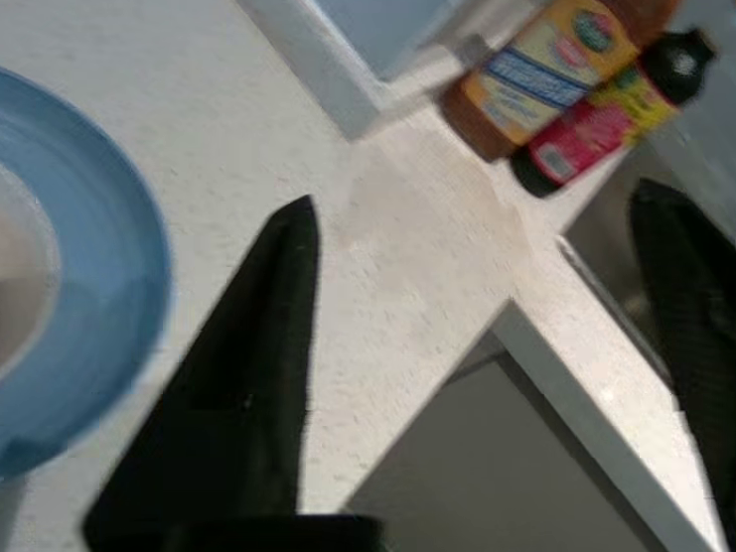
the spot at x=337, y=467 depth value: 35 centimeters
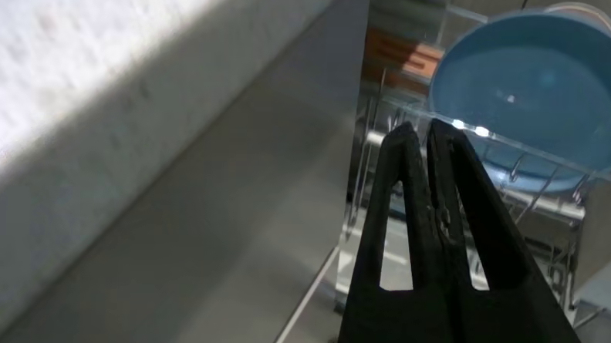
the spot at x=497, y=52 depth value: 47 centimeters
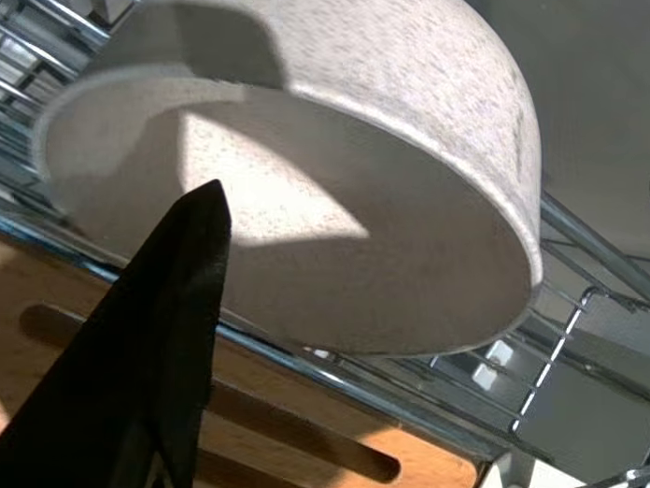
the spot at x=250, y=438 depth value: 17 centimeters
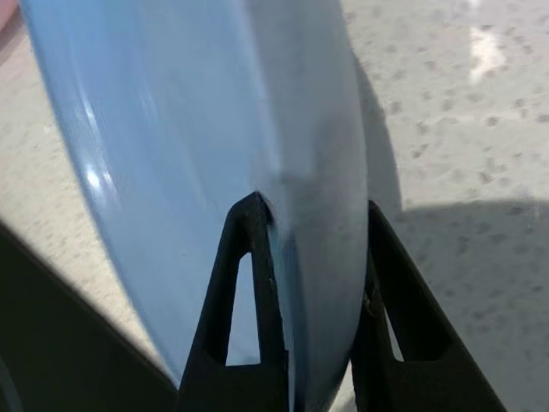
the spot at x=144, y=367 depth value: 22 centimeters
